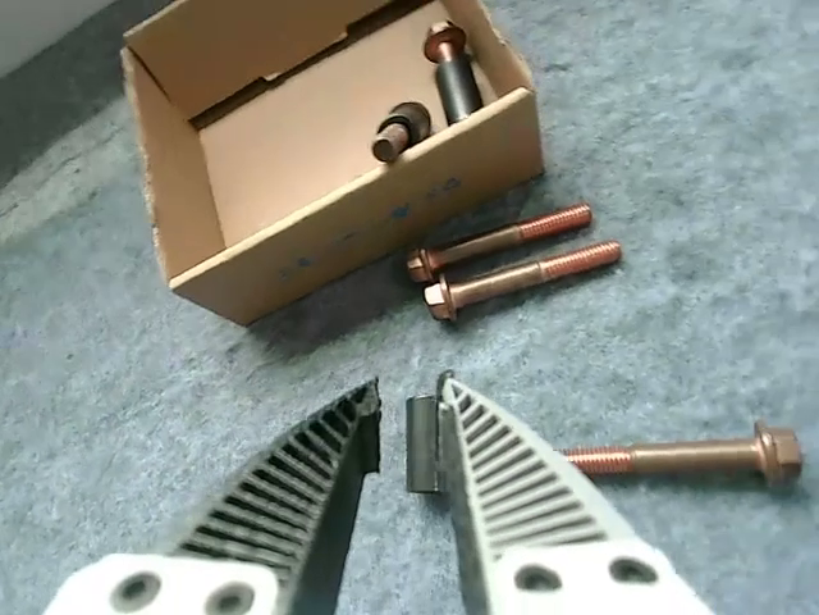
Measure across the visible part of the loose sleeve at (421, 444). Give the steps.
True size ≈ 3.2 cm
Opposite edges: (420, 397), (422, 492)
Apparent size = sqrt((422 - 420)^2 + (492 - 397)^2) = 95 px
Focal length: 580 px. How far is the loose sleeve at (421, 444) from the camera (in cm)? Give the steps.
Depth = focal length * true size / apparent size = 580 * 3.2 / 95 = 19.5 cm
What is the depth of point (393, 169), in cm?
20.5
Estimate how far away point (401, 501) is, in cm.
21.6
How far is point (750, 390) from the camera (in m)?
0.19
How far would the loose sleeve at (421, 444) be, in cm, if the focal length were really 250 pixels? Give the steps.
Depth = focal length * true size / apparent size = 250 * 3.2 / 95 = 8.4 cm
